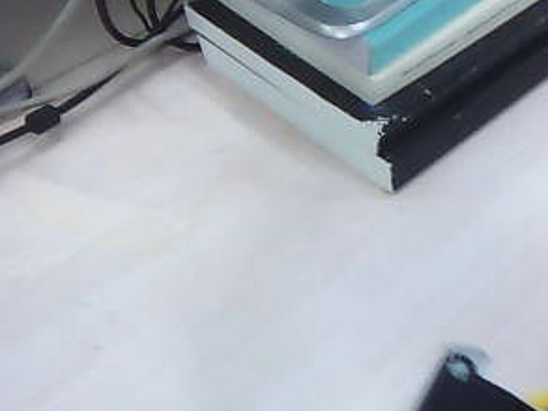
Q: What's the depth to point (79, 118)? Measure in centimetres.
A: 68.1cm
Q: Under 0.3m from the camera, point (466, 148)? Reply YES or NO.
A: NO
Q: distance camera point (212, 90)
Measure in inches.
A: 27.4in
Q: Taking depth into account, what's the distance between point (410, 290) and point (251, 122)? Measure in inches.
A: 7.9in
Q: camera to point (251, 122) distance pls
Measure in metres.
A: 0.668m
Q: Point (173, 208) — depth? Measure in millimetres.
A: 611mm
